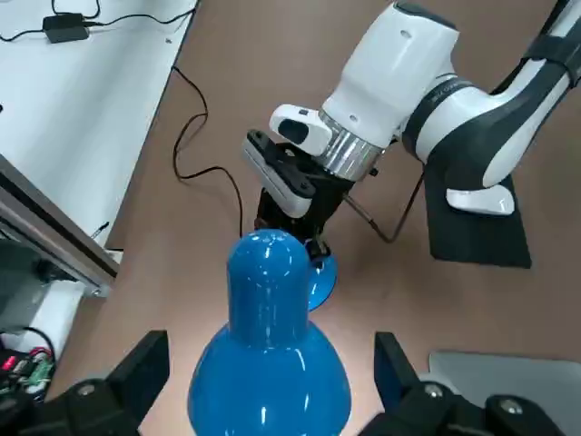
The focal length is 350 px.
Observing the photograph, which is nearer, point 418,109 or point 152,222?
point 418,109

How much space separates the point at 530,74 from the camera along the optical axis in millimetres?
332

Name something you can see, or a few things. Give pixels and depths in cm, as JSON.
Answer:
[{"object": "lampshade", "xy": [270, 364], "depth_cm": 16.5}]

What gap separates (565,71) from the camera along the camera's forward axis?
0.321 metres

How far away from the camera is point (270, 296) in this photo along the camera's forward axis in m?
0.161

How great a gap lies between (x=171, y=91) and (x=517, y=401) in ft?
2.569

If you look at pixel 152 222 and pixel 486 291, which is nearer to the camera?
pixel 486 291

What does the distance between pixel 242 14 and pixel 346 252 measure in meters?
0.673

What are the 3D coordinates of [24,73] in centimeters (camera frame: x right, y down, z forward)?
(-58.8, -32.9, 76.7)

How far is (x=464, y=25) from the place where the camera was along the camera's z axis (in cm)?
85.0

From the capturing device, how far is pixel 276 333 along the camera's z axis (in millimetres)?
167

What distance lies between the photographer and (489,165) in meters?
0.351

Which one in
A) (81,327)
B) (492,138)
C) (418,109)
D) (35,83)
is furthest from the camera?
(35,83)

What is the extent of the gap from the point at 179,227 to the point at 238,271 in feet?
1.458

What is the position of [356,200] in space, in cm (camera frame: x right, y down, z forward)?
(11.1, -3.9, 60.9)

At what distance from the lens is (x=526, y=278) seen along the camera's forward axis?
1.779ft

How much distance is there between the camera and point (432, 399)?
0.301ft

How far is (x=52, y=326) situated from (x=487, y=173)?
1.964ft
